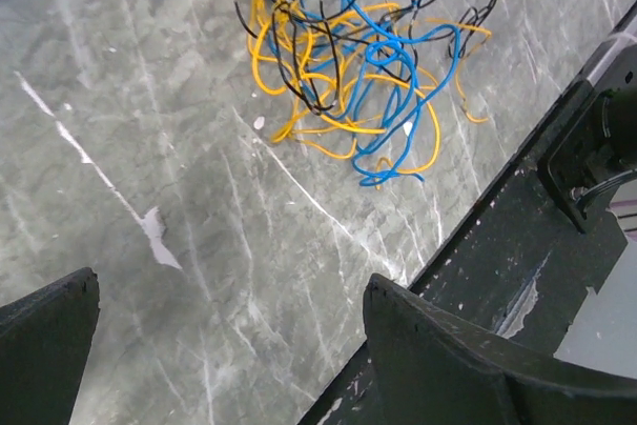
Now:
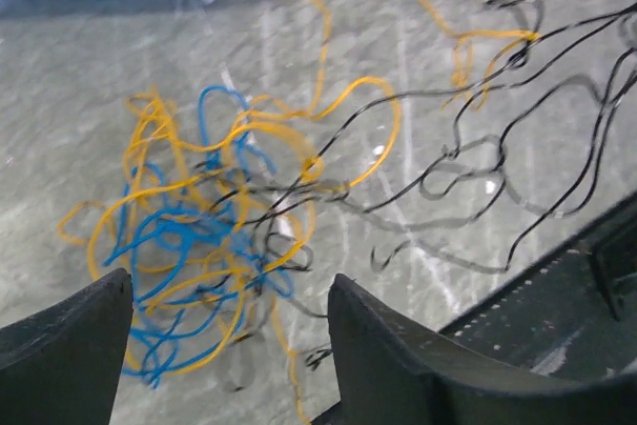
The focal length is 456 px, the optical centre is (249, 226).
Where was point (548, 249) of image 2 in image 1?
[492, 178]
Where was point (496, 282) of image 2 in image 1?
[442, 234]
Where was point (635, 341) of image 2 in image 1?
[608, 248]
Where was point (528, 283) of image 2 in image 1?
[478, 224]
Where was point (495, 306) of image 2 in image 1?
[448, 262]
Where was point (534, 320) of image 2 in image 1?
[495, 262]
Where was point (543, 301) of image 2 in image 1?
[501, 237]
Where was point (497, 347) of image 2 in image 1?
[461, 306]
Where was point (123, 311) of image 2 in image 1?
on the gripper
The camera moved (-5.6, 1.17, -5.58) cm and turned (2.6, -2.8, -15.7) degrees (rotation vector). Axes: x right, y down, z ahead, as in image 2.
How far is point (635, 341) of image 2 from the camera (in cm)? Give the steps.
Match in image 1: (608, 248)
Lens distortion: too large to triangulate
Depth by eye ~ 40.1 cm
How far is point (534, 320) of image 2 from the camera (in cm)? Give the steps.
Match in image 1: (495, 262)
Lens distortion: small
Corrected for the turn = (495, 262) rotated by (-2.6, 2.8, 15.7) degrees = (504, 355)
Disparity in y = 355 - 320 = 35 px
Pixels from centre = 355 - 226 = 129 px
Depth = (focal length * move down - pixels from centre * move ahead) / disparity = (456 * 1.17 - 129 * (-5.58)) / 35 = (533.52 - (-719.82)) / 35 = 1253.34 / 35 = 35.8 cm
